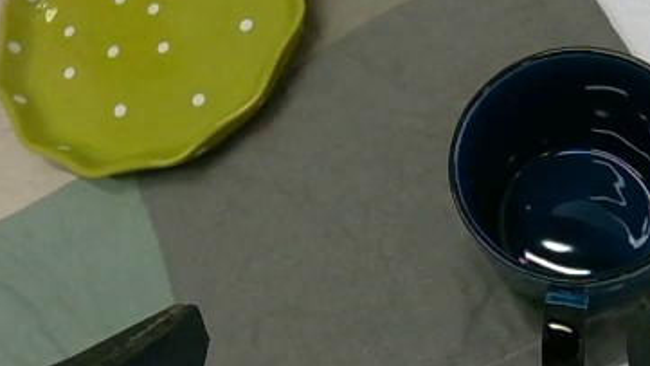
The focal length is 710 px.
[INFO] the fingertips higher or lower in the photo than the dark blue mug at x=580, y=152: lower
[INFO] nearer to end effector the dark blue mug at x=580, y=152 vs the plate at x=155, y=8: the dark blue mug
